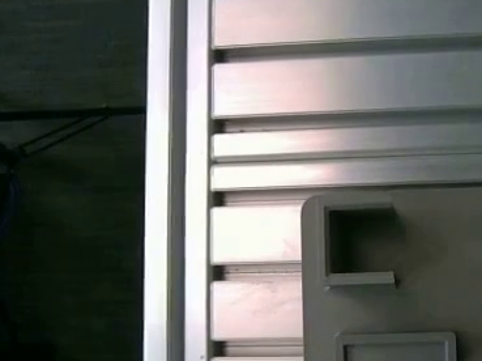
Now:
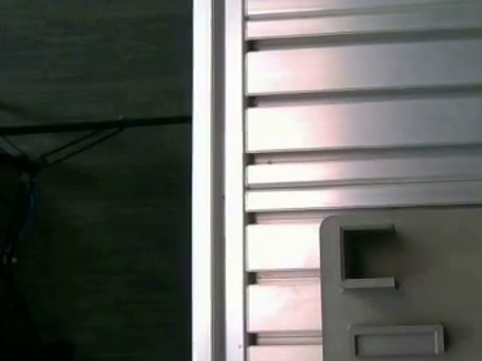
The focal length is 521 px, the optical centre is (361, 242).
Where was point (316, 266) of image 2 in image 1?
[297, 258]
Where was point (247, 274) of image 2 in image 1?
[212, 267]
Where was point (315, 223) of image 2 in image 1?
[296, 204]
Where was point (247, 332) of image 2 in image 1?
[211, 340]
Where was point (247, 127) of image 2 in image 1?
[214, 87]
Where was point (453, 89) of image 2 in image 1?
[468, 41]
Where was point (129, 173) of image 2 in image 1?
[115, 165]
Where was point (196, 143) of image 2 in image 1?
[151, 107]
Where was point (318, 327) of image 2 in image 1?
[298, 334]
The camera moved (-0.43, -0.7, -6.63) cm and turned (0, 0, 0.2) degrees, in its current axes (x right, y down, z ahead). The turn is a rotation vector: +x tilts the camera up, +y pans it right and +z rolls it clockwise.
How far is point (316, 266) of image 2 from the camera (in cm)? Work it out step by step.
Same point in image 1: (297, 258)
Lens distortion: small
Without the rotation = (297, 258) rotated by (0, 0, -0.2) degrees = (297, 258)
Parallax in x = 297 − 316 = -19 px
Pixels from centre = 297 − 361 = -64 px
Depth = (focal length × move right − pixels from centre × move ahead) / parallax = (521 × (-0.43) − (-64) × (-6.63)) / (-19) = (-224.03 − 424.32) / (-19) = -648.35 / (-19) = 34.1 cm
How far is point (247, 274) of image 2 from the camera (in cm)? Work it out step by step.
Same point in image 1: (212, 267)
Lens distortion: small
Without the rotation = (212, 267) rotated by (0, 0, -0.2) degrees = (212, 268)
Parallax in x = 212 − 247 = -35 px
Pixels from centre = 212 − 361 = -149 px
Depth = (focal length × move right − pixels from centre × move ahead) / parallax = (521 × (-0.43) − (-149) × (-6.63)) / (-35) = (-224.03 − 987.87) / (-35) = -1211.9 / (-35) = 34.6 cm
